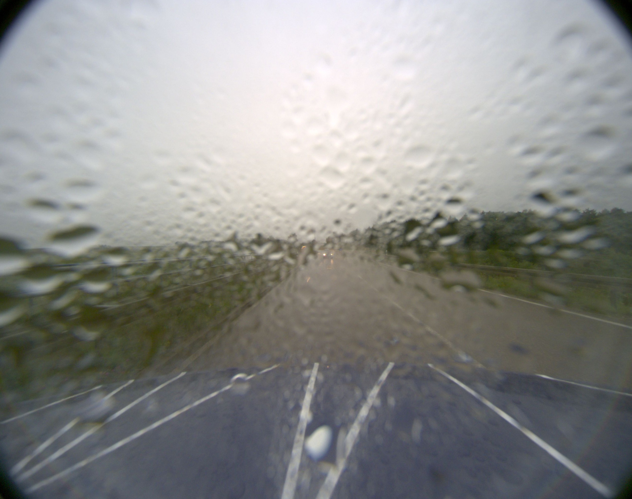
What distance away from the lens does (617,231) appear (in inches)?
2879

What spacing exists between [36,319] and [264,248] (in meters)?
74.5

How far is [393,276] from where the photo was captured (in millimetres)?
13097

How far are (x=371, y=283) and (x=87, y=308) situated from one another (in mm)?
9911

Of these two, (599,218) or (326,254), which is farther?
(599,218)

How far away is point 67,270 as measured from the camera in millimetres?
5780

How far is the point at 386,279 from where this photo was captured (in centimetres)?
1181

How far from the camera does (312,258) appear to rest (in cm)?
4027

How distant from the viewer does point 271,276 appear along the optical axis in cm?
1238

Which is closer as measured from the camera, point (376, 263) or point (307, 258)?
point (376, 263)

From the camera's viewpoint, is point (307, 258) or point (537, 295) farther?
point (307, 258)

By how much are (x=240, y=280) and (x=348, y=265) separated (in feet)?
49.7

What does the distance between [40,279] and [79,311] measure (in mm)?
103443

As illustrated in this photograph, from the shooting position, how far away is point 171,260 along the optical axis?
32.2ft

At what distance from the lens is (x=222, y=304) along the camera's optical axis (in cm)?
637

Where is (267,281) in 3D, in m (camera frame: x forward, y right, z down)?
(9.96, -2.23, 1.33)

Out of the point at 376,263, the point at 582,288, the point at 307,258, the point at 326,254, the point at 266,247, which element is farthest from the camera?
the point at 266,247

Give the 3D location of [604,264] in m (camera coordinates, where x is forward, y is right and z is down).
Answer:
(9.83, 12.72, 0.56)

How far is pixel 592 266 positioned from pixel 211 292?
17.0 m

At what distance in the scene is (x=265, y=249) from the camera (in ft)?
233

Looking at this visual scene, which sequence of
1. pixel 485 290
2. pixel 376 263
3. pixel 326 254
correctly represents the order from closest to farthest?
pixel 485 290 < pixel 376 263 < pixel 326 254

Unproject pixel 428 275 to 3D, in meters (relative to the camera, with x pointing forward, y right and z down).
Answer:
(13.15, 6.59, 1.41)

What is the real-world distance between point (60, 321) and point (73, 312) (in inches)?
27.4
